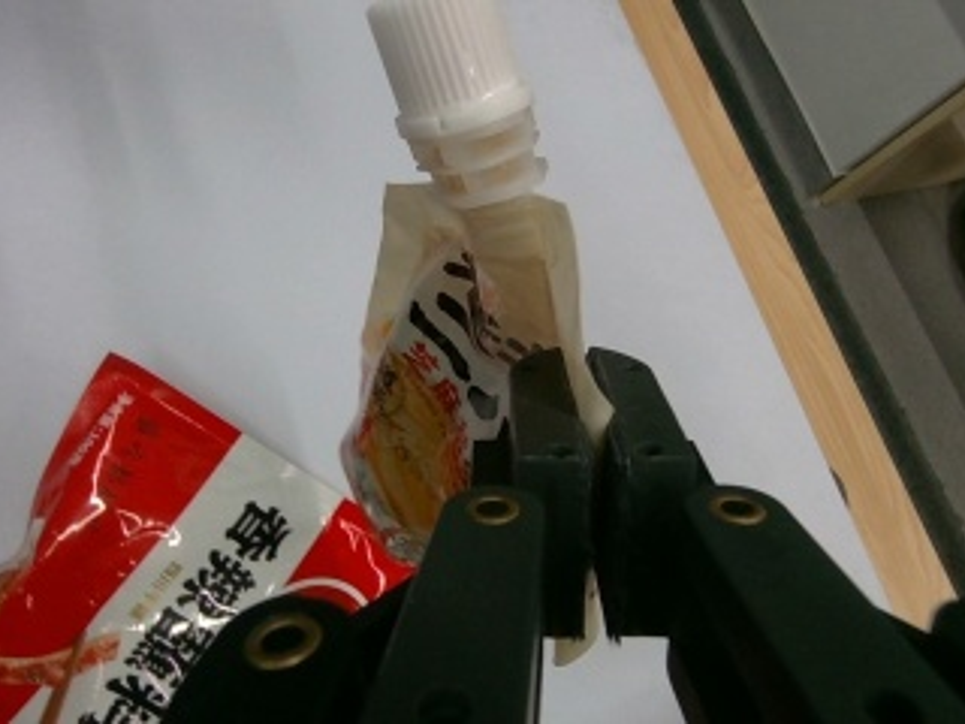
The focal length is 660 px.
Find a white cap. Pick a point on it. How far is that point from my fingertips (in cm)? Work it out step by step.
Where the fingertips would meet: pixel (569, 399), depth ≈ 11.2 cm
White cap: pixel (459, 85), depth ≈ 8.4 cm
Ahead = object depth - fingertip depth = 8.4 - 11.2 = -2.8 cm
Right of the fingertips ≈ -1.6 cm
Down from the fingertips ≈ -4.2 cm
Straight-line distance = √(ahead² + right² + down²) = √((-2.8)² + (-1.6)² + (-4.2)²) = 5.3 cm
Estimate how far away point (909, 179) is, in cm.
159.7
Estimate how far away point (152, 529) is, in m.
0.277
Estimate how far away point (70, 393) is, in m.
0.299
